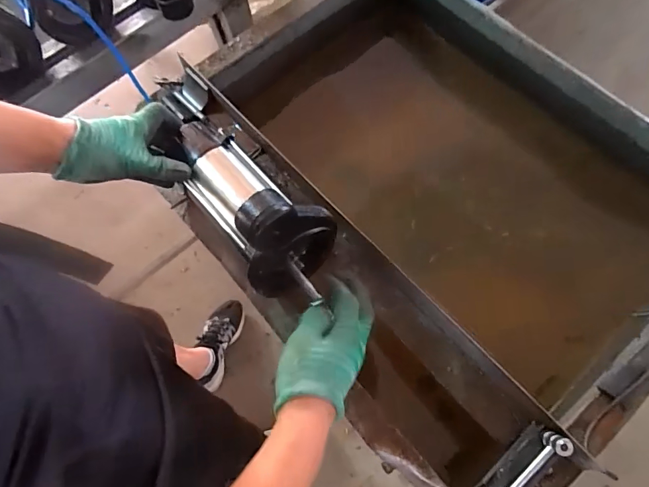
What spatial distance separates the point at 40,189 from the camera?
1.479 metres

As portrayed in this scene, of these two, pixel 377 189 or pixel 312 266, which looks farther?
pixel 377 189

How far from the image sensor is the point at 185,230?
145.3 centimetres

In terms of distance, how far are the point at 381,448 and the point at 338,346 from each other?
16.3 centimetres

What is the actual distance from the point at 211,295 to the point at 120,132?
0.984 metres

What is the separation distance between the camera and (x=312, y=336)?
1.286ft

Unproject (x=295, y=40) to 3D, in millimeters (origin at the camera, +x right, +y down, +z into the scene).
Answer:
(-51, -359, 787)

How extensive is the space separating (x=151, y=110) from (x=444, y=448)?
620mm

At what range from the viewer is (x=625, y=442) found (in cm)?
103.6

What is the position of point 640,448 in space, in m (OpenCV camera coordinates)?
(0.798, 0.519, 1.023)

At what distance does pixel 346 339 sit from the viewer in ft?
1.285

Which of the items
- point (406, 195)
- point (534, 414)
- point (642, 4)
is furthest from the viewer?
point (642, 4)

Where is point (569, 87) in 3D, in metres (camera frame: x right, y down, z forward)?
(0.376, -0.236, 0.662)

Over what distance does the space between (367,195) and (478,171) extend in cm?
21.5

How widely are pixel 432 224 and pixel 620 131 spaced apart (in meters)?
0.310

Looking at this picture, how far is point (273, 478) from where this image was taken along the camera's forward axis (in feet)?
1.096

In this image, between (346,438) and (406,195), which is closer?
(406,195)

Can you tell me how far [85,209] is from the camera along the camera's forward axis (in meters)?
1.526

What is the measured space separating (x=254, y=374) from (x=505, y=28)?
1043mm

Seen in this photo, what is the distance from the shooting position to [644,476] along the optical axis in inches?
39.40

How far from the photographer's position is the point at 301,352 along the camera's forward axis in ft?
1.238

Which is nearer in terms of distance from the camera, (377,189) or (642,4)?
(377,189)

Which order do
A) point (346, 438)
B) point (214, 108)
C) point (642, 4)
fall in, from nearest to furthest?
1. point (214, 108)
2. point (346, 438)
3. point (642, 4)
